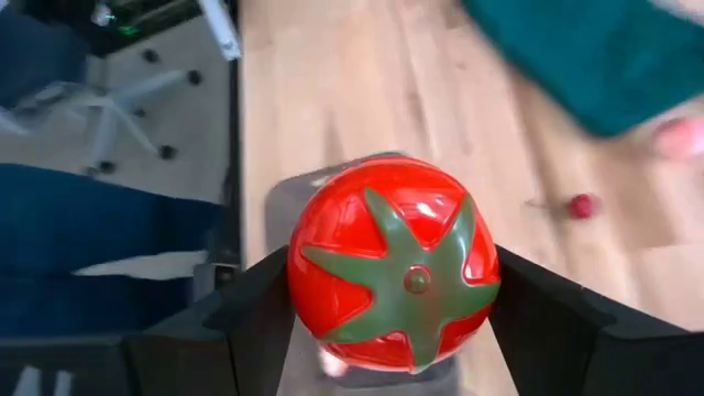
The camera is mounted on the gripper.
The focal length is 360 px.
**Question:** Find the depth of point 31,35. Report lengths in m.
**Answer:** about 1.300 m

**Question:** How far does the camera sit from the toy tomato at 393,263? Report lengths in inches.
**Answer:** about 3.0 in

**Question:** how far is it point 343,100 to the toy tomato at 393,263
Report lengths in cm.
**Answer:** about 36.8 cm

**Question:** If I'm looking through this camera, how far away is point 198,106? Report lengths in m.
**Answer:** about 1.634 m

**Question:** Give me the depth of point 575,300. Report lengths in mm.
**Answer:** about 68 mm

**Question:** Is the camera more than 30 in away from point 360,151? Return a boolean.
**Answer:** false

